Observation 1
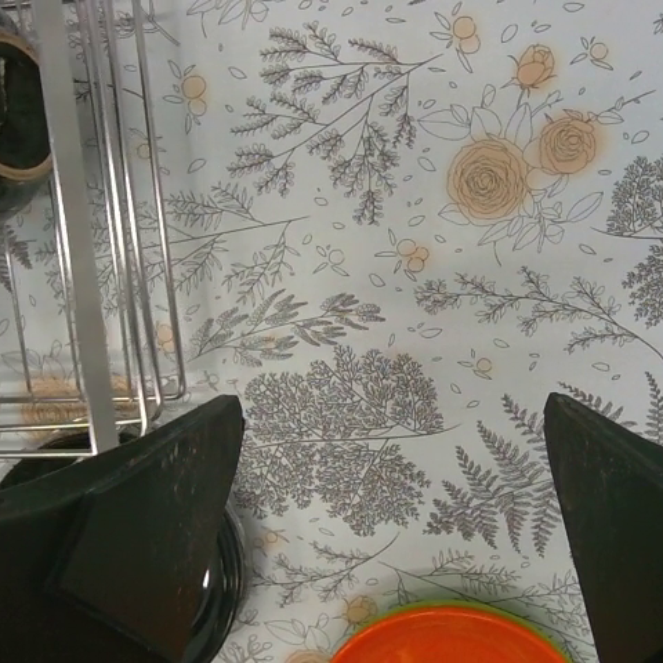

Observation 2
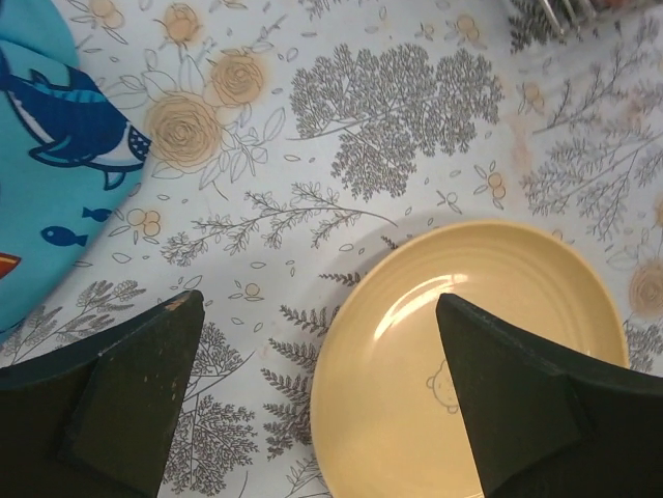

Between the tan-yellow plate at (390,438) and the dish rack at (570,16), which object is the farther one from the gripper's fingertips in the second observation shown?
dish rack
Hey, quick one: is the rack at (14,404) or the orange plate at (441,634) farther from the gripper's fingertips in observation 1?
rack
